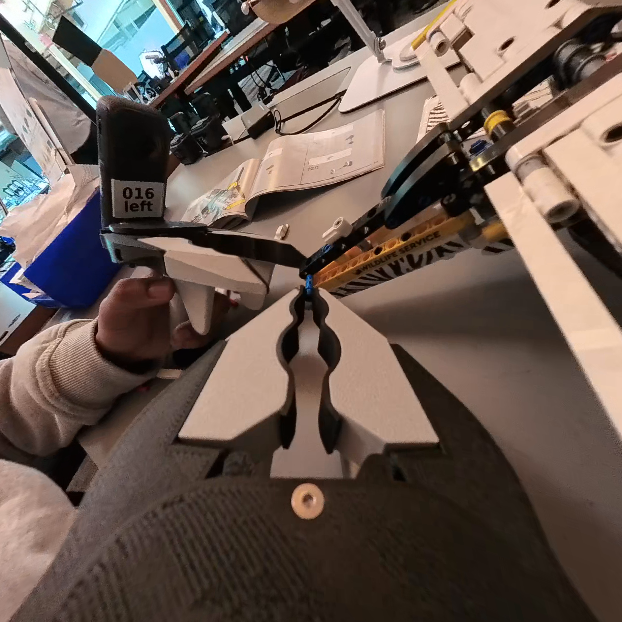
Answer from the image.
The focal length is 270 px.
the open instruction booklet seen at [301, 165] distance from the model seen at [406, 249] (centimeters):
26
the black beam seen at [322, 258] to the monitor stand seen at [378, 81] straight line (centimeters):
39
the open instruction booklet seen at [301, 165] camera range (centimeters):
34
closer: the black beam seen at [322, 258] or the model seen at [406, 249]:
model
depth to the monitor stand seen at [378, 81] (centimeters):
39
